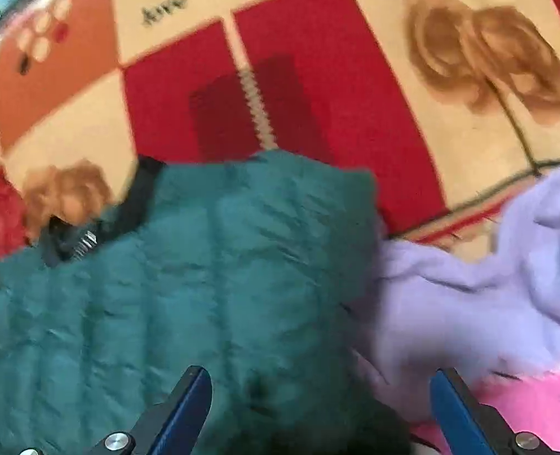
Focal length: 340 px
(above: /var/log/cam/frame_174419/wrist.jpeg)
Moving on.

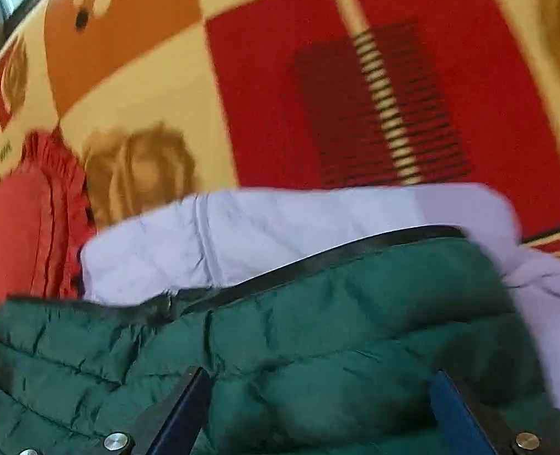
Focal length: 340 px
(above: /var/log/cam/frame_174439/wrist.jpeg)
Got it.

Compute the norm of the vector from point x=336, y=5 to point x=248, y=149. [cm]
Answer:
15.6 cm
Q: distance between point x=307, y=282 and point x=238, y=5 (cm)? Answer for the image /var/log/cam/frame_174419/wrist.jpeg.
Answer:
30.8 cm
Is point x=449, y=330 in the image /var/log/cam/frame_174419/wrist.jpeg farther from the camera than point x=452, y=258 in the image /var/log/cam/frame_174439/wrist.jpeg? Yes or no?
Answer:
yes
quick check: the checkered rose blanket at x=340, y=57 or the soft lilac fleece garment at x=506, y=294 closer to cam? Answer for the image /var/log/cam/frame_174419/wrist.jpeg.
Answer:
the soft lilac fleece garment
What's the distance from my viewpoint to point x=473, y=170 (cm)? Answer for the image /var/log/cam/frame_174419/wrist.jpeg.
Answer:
27.8 cm
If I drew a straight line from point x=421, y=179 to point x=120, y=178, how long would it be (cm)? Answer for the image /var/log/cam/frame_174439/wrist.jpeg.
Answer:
31.2 cm
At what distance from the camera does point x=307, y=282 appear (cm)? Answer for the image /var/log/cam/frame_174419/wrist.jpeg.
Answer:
18.9 cm
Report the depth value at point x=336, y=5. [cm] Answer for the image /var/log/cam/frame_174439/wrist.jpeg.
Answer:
25.5 cm
